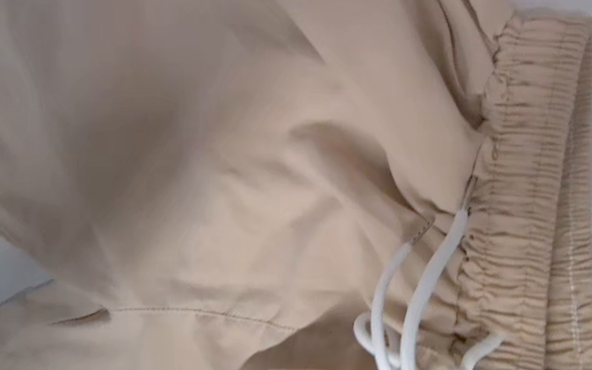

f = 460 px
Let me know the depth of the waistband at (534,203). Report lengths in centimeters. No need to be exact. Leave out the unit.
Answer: 17
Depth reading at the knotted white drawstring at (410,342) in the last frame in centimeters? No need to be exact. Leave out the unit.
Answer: 18
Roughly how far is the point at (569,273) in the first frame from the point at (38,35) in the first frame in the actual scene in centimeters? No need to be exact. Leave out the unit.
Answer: 40
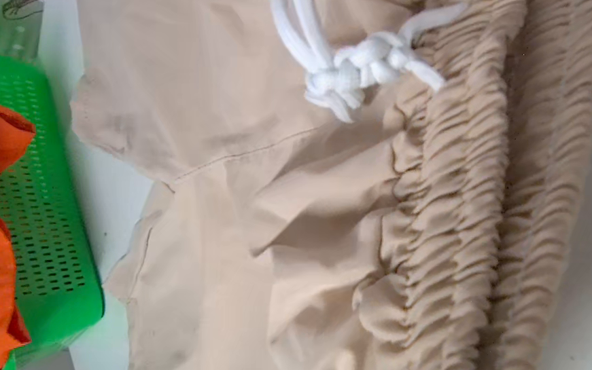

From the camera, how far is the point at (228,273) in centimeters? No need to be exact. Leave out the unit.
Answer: 30
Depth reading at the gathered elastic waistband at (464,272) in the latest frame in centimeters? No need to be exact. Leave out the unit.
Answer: 10
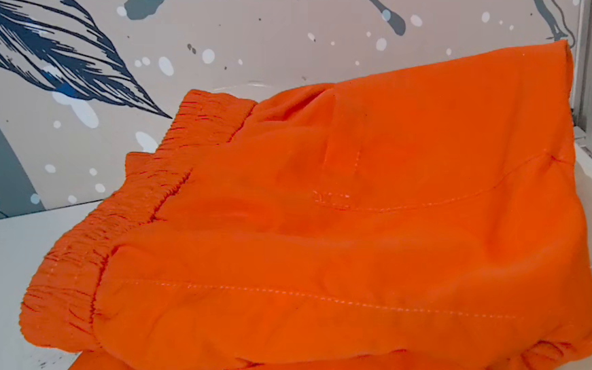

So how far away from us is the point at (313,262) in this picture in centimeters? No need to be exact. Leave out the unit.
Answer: 19
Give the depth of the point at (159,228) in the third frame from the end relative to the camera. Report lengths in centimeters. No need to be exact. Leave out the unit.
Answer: 33
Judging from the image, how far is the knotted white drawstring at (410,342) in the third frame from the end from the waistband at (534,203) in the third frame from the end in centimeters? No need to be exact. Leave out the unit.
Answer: 7
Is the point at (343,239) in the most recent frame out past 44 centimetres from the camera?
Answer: No.
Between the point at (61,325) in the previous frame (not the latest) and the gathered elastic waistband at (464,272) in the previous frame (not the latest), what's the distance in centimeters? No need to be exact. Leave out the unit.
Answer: 58
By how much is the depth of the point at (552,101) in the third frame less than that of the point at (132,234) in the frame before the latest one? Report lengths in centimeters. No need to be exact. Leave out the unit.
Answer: 29
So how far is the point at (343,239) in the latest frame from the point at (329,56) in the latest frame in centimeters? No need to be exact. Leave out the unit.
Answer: 30
